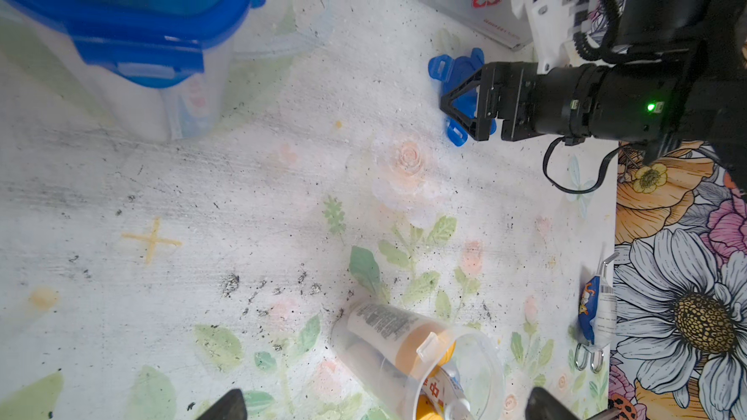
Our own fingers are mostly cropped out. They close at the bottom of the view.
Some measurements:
Give the two-axis move, ignoring depth, that centers the gripper on the blue clip-tab lid @ (x=149, y=39). Reply in plain English. You'd go 0.077m left and 0.102m up.
How far from the camera would you say the blue clip-tab lid @ (x=149, y=39) is? Reply in plain English. The camera is 0.091m from the blue clip-tab lid @ (x=149, y=39).
